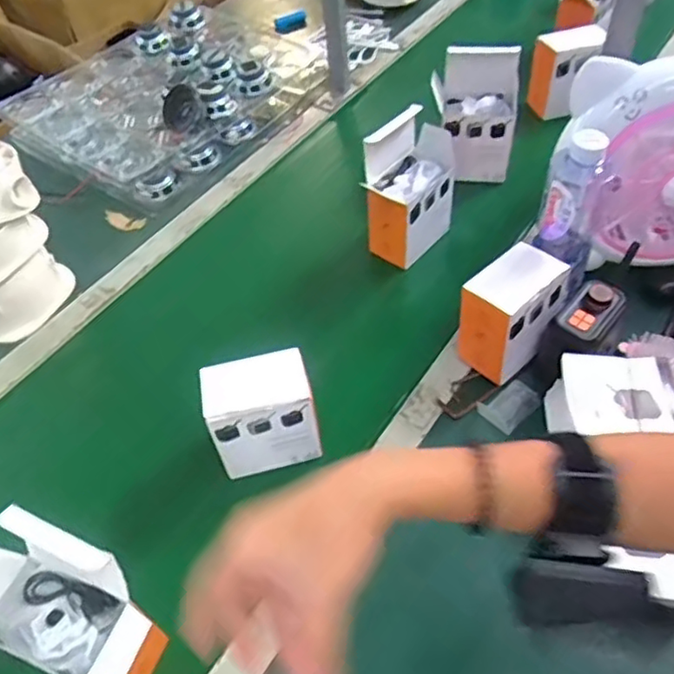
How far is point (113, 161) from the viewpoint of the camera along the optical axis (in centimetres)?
94.8

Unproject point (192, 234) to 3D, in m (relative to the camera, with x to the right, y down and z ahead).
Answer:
(-0.197, -0.139, 0.858)

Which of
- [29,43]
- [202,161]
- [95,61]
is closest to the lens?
[202,161]

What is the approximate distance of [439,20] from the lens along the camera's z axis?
1253mm

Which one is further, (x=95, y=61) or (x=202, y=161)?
(x=95, y=61)

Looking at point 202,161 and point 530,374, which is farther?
point 202,161

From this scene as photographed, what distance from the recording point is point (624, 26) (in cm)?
75.3

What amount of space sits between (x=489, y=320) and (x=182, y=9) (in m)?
0.884

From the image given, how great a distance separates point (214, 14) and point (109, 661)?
109.4cm

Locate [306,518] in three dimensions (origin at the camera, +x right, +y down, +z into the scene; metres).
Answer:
(-0.016, 0.094, 0.329)

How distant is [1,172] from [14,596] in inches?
17.96

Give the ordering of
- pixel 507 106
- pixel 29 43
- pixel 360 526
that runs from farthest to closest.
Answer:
pixel 29 43, pixel 507 106, pixel 360 526

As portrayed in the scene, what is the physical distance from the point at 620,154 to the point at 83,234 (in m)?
0.705

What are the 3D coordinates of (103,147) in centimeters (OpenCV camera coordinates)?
(-36.2, -29.5, 97.5)

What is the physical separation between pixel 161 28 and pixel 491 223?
69.5 centimetres

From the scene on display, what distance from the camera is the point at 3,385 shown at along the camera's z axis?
748 mm

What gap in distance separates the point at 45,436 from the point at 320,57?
0.764 m

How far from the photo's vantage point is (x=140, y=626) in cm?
45.4

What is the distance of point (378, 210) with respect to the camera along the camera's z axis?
793mm

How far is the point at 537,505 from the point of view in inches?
12.97

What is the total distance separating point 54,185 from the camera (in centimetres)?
103.8

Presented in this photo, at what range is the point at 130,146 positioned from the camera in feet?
3.176

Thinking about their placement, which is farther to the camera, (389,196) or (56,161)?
(56,161)
